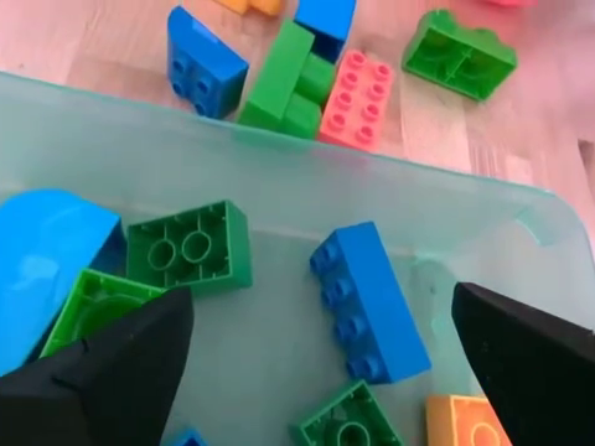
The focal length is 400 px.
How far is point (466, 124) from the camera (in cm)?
26.3
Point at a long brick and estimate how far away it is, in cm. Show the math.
Location: (371, 304)
Endpoints: (336, 229), (395, 382)
Apparent size = sqrt((395 - 336)^2 + (382 - 229)^2) = 164 px
True size: about 6.4 cm
Depth = focal length * true size / apparent size = 400 * 6.4 / 164 = 15.6 cm
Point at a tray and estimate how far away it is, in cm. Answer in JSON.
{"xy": [503, 212], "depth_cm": 17.2}
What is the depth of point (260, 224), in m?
0.197
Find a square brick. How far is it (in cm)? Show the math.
Location: (187, 245)
Endpoints: (128, 244), (248, 244)
Apparent size = 248 - 128 = 120 px
True size: about 5.0 cm
Depth = focal length * true size / apparent size = 400 * 5.0 / 120 = 16.7 cm
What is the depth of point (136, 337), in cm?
7.5
